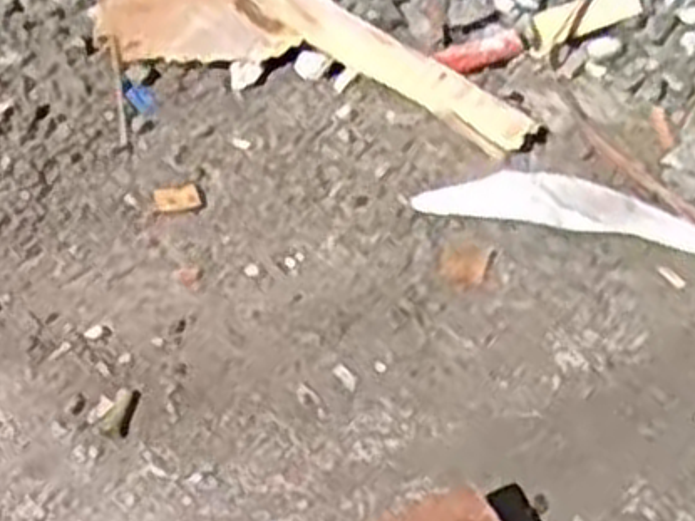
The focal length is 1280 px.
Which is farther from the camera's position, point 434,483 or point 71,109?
point 71,109

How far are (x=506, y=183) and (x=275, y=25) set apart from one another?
23.5cm

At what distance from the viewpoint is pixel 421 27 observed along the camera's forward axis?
1040 mm

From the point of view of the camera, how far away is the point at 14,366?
0.774 meters

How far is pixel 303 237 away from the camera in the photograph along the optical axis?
2.884 feet

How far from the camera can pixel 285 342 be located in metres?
0.806

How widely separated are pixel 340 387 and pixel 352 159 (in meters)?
0.219

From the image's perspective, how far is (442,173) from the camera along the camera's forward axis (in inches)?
36.73

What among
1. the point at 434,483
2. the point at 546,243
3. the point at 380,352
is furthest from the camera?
the point at 546,243

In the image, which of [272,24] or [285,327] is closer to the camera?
[285,327]

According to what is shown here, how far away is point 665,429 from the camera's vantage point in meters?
0.779

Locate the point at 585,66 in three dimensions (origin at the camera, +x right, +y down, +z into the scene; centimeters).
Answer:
(19.2, -15.7, 102.6)

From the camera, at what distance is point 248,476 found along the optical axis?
0.729m

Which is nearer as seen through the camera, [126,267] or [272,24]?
[126,267]

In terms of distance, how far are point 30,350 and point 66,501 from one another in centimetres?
11.8

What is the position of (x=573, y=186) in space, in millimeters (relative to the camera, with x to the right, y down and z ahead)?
(163, -53, 921)

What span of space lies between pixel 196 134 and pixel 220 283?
159mm

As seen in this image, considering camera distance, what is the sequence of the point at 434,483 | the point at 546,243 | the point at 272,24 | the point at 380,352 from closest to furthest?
the point at 434,483
the point at 380,352
the point at 546,243
the point at 272,24

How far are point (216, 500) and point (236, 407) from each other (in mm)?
68

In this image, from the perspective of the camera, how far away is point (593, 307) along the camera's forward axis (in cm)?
84.8

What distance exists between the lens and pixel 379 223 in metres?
0.895

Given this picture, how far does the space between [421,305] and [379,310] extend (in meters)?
0.028

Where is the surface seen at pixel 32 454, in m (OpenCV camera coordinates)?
(-0.177, 0.109, 0.724)
